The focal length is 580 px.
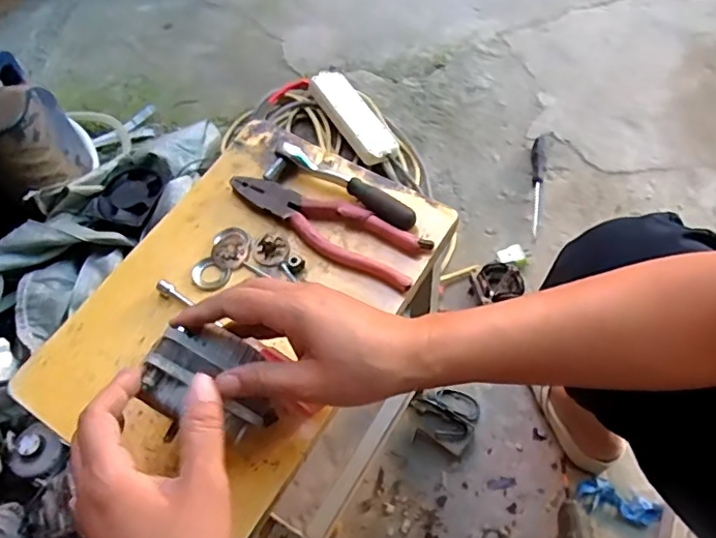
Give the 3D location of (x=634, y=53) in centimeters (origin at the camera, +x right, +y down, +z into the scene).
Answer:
(57.3, -44.7, 119.6)

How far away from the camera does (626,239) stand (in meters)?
0.438

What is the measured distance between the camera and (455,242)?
1.021 m

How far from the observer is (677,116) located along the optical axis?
1.082 m

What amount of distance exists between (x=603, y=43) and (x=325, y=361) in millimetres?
1154

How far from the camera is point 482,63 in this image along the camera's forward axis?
121.0cm

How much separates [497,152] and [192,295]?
77.9 centimetres

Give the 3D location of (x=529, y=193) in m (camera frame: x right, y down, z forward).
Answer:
(0.314, -0.137, 1.057)

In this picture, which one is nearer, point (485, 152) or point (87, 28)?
point (485, 152)

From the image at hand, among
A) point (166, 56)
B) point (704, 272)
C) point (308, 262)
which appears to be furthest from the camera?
point (166, 56)

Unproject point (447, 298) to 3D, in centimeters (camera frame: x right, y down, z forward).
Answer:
(14.9, 4.9, 96.3)

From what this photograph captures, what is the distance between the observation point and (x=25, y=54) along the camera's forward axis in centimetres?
129.7

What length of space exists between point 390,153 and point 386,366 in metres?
0.792

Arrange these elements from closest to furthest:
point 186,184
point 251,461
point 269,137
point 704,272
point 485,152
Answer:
point 704,272 < point 251,461 < point 269,137 < point 186,184 < point 485,152

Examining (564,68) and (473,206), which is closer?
(473,206)

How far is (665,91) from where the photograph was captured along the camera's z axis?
1.137 m

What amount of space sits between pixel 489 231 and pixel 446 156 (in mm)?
179

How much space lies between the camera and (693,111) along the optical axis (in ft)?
3.580

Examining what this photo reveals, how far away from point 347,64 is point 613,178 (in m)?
0.621

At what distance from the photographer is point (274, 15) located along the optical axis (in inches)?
53.70

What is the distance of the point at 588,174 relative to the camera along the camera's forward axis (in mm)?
1068

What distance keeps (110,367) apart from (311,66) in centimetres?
99.5
